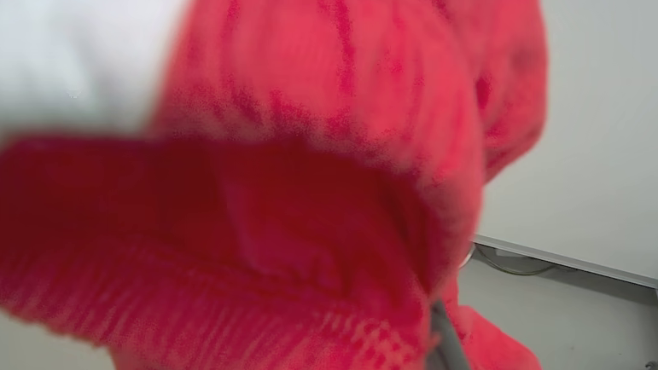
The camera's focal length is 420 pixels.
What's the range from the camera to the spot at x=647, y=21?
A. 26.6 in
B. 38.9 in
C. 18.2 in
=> C
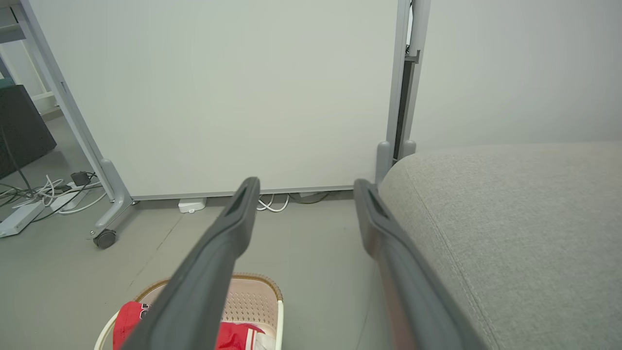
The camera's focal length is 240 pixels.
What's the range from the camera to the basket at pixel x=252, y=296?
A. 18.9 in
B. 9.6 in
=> A
